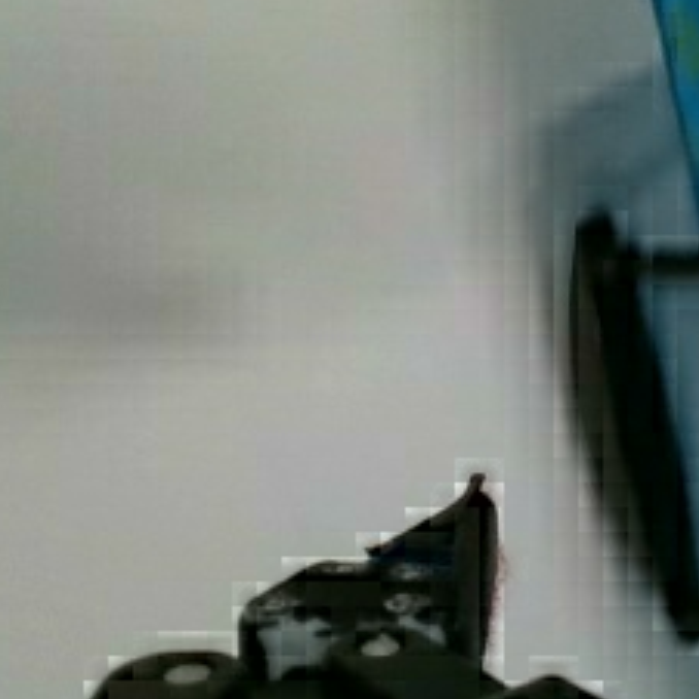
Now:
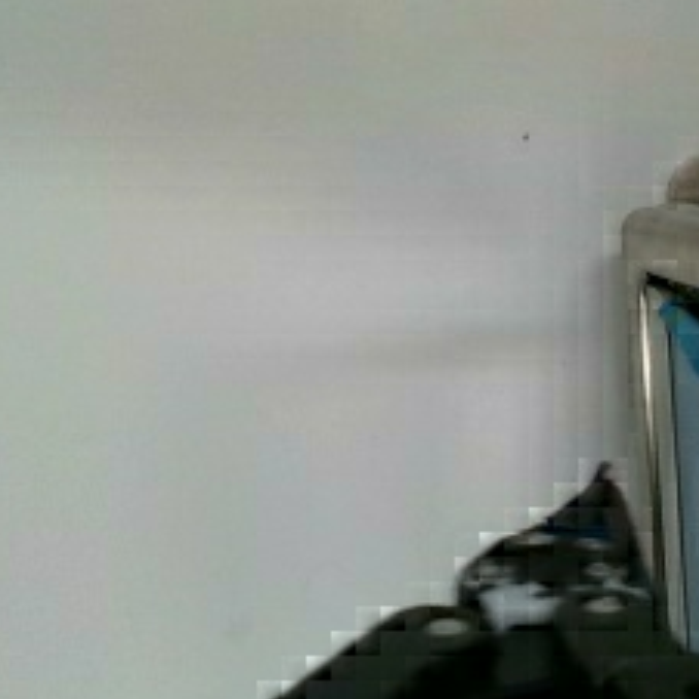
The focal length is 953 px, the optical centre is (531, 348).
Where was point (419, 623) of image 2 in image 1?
on the gripper
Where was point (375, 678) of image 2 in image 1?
on the gripper
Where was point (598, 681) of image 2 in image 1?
on the gripper
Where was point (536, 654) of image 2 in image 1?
on the gripper
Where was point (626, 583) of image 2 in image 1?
on the gripper
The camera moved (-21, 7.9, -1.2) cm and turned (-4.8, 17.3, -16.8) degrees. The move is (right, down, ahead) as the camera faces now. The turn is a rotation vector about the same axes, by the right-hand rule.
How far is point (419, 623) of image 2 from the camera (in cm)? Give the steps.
In image 1: it moves with the camera, so can't triangulate
Estimated depth ≈ 10.7 cm
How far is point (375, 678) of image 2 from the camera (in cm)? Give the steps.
In image 1: it moves with the camera, so can't triangulate
Estimated depth ≈ 9.6 cm
